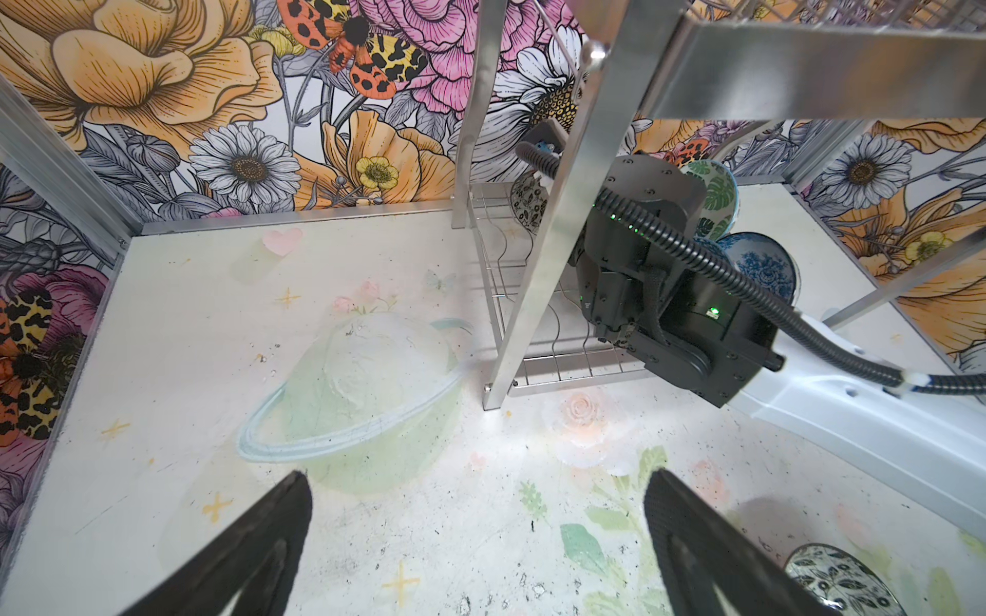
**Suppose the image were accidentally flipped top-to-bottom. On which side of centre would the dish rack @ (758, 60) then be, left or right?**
right

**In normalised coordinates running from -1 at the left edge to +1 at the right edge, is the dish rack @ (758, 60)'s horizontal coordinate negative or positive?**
positive

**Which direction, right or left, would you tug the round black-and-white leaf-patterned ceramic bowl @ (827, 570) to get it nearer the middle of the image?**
left

